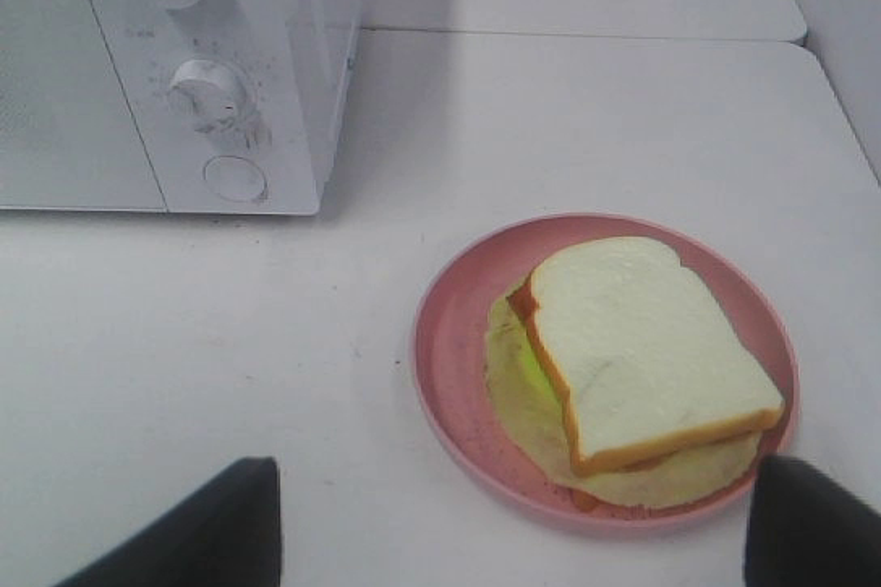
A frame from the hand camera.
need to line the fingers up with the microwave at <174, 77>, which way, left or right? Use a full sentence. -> The side of the gripper that the microwave at <174, 77> is on is the left.
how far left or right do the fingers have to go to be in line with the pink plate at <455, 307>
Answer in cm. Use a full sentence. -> The side-to-side move that centers the gripper on the pink plate at <455, 307> is 3.0 centimeters left.
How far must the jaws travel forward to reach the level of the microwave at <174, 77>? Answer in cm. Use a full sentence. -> Projected onto the approach axis, the distance from the fingertips to the microwave at <174, 77> comes to 34.5 centimeters.
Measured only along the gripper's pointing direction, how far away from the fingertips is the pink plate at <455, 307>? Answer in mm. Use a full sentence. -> In the gripper's forward direction, the gap from the tips to the pink plate at <455, 307> measures 343 millimeters.
